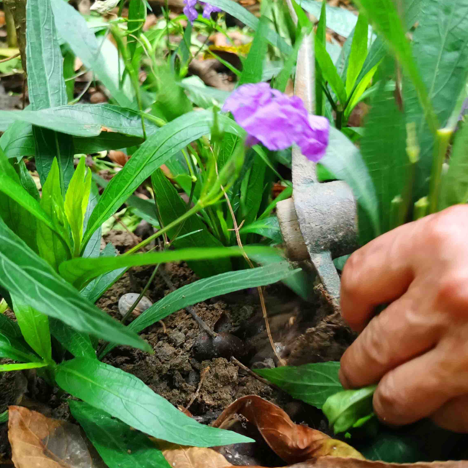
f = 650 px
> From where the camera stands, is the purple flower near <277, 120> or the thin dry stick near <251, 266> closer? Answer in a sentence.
Comparing how far the purple flower near <277, 120> and the thin dry stick near <251, 266> are from the camera, the nearer is the purple flower.
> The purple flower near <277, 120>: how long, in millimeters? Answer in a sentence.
Measured along its longest side, the purple flower near <277, 120> is about 46 millimeters.
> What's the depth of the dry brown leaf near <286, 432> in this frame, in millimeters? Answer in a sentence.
From where the picture was taken, the dry brown leaf near <286, 432> is about 297 millimeters away.
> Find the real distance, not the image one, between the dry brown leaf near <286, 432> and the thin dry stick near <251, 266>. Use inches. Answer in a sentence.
The distance separating the dry brown leaf near <286, 432> and the thin dry stick near <251, 266> is roughly 4.0 inches.
